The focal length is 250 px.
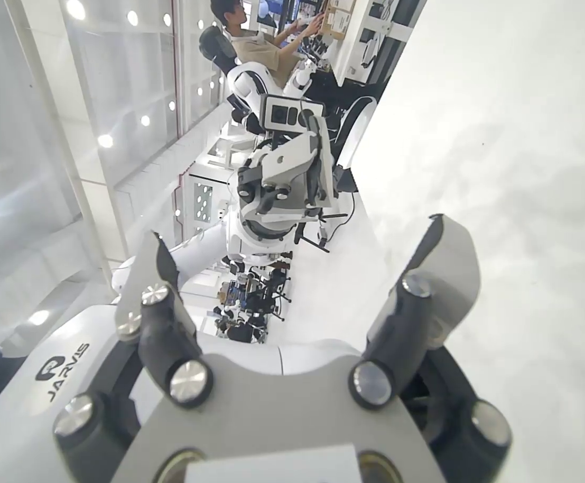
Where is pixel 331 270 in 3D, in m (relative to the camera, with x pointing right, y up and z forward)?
(0.462, -0.301, 2.756)

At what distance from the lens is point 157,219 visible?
5603 millimetres

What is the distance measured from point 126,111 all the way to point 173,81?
1.492m

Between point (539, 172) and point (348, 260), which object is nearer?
point (539, 172)

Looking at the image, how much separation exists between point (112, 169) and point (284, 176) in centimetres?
554.2

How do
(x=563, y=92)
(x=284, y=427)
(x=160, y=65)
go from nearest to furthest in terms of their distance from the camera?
(x=284, y=427) < (x=563, y=92) < (x=160, y=65)

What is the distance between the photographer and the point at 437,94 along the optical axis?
314 mm

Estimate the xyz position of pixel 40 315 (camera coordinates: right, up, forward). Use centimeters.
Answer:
(-424.8, -122.2, 403.5)

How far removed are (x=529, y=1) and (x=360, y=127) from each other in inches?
59.16

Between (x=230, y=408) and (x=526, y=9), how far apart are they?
15.04 inches

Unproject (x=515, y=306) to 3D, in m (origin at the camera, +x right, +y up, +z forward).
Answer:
(0.169, -0.048, 0.186)

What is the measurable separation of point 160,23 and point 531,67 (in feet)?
21.042

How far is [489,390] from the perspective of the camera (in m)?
0.196

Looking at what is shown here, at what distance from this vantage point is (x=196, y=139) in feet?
18.048

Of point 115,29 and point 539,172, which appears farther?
point 115,29

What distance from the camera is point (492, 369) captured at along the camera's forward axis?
196 millimetres

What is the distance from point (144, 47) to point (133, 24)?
368 millimetres

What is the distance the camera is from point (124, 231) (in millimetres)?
4681

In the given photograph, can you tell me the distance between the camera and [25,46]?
2.647 metres

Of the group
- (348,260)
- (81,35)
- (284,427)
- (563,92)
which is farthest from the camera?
(81,35)

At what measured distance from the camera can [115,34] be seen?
351.3 cm

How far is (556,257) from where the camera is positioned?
0.166 meters

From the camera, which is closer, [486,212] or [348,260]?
[486,212]
